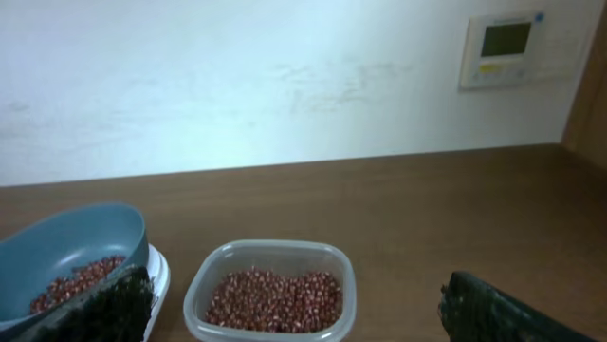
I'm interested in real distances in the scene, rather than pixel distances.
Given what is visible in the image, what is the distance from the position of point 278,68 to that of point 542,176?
0.525m

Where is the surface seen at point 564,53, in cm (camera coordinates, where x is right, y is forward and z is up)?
(49.5, 57.2, 21.8)

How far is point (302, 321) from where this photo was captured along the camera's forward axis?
0.304m

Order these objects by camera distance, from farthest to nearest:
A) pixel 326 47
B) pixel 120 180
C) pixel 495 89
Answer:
pixel 120 180 > pixel 495 89 > pixel 326 47

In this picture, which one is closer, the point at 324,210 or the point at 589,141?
the point at 324,210

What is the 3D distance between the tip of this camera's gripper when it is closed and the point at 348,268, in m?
0.226

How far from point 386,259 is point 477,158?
1.188ft

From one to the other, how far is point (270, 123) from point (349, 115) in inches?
6.38

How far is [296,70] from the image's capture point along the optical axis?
58.3cm

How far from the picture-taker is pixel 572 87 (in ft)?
1.994

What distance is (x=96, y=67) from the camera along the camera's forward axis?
573mm

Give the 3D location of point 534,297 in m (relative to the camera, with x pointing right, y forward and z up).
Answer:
(0.265, 0.346, -0.145)

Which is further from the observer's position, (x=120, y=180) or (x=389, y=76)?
(x=120, y=180)

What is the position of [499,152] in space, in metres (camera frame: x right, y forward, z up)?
(0.422, 0.649, 0.038)

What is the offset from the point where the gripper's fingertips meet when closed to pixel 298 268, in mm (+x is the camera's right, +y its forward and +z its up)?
(-3, 257, -77)

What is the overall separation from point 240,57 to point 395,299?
473 millimetres

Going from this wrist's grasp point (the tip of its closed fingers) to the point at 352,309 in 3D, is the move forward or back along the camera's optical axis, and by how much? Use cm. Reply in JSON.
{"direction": "forward", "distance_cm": 17.6}

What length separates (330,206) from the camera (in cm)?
52.8

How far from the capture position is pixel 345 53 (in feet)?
1.870

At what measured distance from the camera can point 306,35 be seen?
55.3 cm

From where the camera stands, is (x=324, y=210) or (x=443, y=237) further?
(x=324, y=210)

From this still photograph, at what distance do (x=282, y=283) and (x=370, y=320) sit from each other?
0.105m

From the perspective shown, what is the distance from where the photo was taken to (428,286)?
14.62 inches

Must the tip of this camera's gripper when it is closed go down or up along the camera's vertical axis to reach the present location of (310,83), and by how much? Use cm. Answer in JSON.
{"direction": "up", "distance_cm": 20.3}

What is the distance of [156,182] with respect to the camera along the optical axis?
64.6 centimetres

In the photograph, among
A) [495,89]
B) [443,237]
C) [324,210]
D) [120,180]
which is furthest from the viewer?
[120,180]

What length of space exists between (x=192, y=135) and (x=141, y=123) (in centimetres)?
10.2
